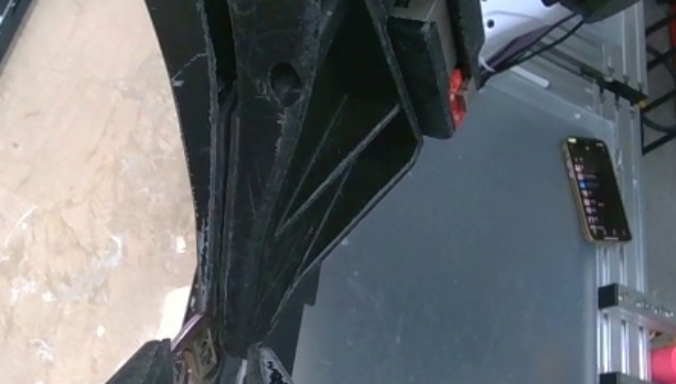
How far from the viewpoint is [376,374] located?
66.6 centimetres

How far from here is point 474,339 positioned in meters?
0.75

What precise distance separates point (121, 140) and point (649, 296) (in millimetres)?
694

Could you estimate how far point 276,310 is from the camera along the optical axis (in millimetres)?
181

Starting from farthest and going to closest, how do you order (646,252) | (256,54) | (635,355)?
(646,252), (635,355), (256,54)

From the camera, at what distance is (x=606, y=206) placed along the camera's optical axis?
92.7 centimetres

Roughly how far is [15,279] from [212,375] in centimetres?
42.7

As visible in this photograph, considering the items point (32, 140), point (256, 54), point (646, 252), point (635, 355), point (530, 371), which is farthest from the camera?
point (646, 252)

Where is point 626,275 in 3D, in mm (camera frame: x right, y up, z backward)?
(371, -111, -906)

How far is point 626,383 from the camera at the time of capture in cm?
81.9

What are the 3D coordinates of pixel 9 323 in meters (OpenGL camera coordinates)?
(-0.275, -0.109, -0.508)

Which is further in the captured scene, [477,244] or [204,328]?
[477,244]

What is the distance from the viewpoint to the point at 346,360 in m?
0.65

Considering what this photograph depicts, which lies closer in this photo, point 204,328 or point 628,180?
point 204,328

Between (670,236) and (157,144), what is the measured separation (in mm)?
2282

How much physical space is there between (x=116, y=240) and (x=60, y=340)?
106 mm

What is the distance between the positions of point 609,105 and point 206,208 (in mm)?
980

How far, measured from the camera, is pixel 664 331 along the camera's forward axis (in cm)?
89.9

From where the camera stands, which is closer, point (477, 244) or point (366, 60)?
point (366, 60)

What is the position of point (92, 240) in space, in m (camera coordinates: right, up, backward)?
(-0.225, -0.043, -0.571)

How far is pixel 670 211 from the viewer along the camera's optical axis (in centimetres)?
253.4

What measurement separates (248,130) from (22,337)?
1.489ft

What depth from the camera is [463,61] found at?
0.594 feet
